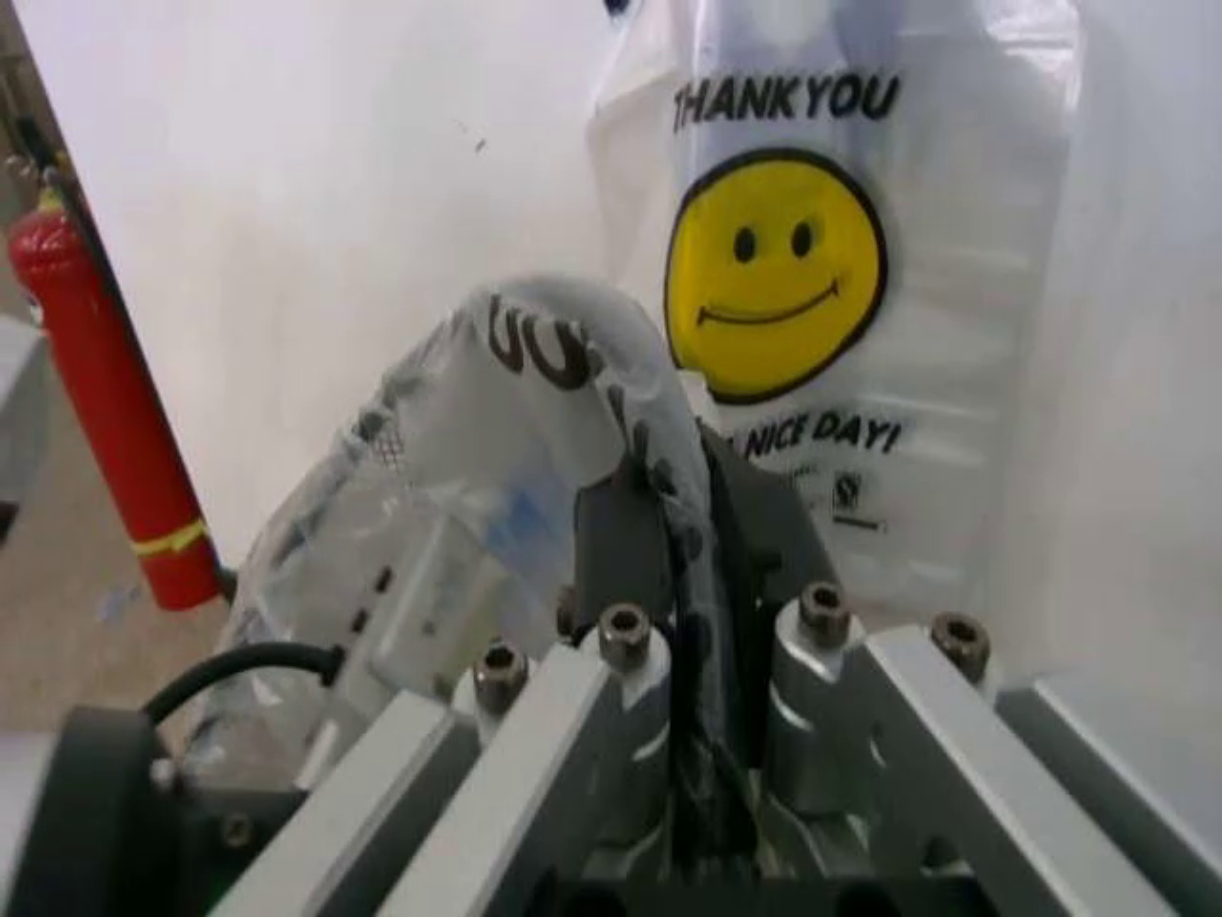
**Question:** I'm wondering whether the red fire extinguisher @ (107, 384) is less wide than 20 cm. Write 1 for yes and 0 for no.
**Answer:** 1

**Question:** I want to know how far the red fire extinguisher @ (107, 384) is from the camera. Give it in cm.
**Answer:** 75.5 cm

